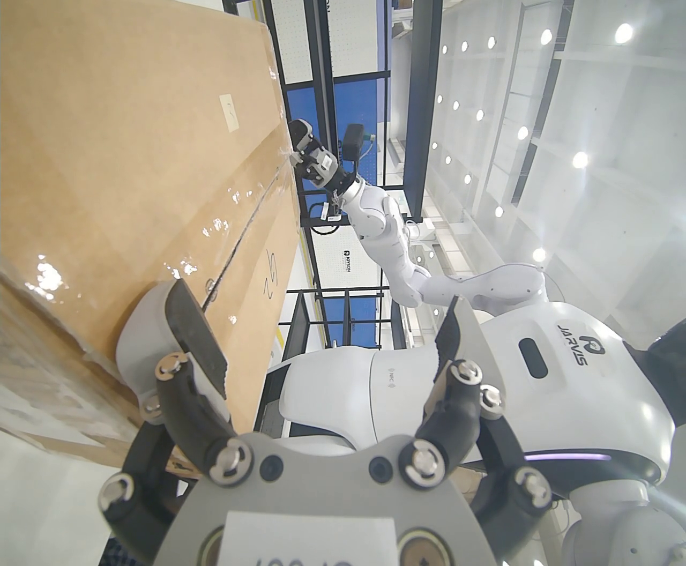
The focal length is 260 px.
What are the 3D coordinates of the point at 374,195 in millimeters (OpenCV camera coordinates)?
(104, -205, 570)

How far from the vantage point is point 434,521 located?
0.047 m

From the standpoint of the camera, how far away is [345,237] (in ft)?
11.183

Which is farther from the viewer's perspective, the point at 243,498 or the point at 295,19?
the point at 295,19

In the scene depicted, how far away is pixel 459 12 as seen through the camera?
433.3cm

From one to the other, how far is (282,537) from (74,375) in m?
0.076

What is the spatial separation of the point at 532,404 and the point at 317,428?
13.84 inches

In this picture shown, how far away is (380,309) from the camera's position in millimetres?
3654

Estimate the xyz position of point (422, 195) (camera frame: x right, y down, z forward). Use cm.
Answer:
(34.8, -34.1, 94.2)

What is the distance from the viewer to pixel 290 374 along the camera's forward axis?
1.856 ft

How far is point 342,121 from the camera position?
2.628 m

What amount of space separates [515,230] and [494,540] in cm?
578.2

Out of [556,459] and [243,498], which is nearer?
[243,498]

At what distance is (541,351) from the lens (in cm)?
36.8

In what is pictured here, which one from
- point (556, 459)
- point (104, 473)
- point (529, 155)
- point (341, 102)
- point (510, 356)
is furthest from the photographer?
point (529, 155)

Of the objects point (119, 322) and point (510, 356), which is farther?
point (510, 356)

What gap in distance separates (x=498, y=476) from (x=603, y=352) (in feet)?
1.425

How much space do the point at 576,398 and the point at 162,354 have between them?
45.4 centimetres

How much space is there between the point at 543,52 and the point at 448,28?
7.115 ft

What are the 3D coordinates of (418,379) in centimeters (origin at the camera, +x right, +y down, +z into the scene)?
(16.0, 16.3, 45.1)

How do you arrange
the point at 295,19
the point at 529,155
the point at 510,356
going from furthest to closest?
the point at 529,155 > the point at 295,19 > the point at 510,356

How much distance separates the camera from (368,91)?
7.930 ft

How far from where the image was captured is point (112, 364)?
7.8 cm
